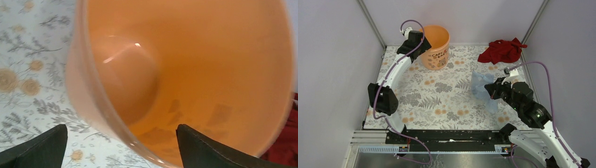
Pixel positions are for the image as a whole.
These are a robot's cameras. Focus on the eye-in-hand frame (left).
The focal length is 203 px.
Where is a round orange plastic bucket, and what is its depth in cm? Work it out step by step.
Pixel: (189, 56)
Endpoints: (66, 79), (294, 79)
Size in pixels = 294 − 66 = 228 px
Physical size ≈ 32.5 cm
Distance from the camera = focal length × physical size / size in pixels = 203 × 32.5 / 228 = 28.9 cm
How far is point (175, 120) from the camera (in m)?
0.312
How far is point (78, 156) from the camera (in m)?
0.362
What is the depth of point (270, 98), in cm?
22.2
